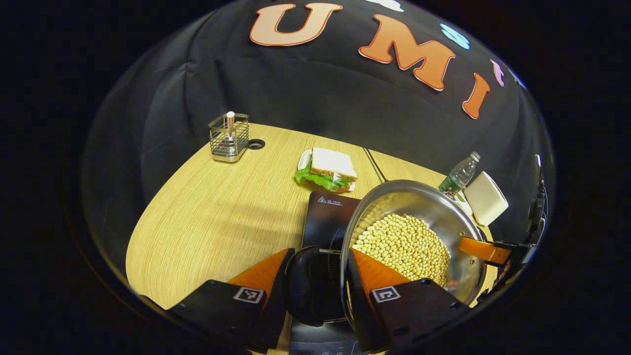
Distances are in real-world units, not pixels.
Between point (297, 81) and point (361, 94), the distance is 9.6 inches.
Between point (378, 105) and point (406, 156), the distance is 13.2 inches.
Between point (203, 183) and point (268, 287), the distance is 14.1 inches.
Of point (378, 105) and point (297, 81), the one sitting further away is point (378, 105).
The estimated depth of point (395, 104) from the camera is 20.4 inches.
The estimated depth of point (268, 287) from the camera is 3.1 inches.
Point (406, 156) appears at a camera distance of 27.5 inches.
From the lens, point (361, 94) is about 19.9 inches away.
